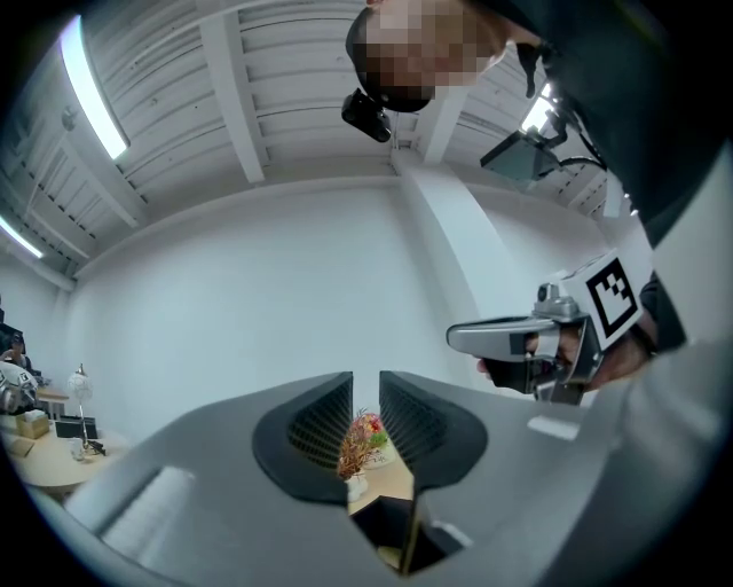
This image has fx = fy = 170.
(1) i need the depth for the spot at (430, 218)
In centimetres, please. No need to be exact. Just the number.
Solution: 121
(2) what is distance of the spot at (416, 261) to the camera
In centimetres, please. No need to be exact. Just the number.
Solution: 125
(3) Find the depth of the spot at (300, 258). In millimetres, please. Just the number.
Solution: 1152
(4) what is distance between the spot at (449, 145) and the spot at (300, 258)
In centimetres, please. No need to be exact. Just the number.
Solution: 216
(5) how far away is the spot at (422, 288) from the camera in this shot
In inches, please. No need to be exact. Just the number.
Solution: 46
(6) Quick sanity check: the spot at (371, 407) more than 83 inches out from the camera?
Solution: No
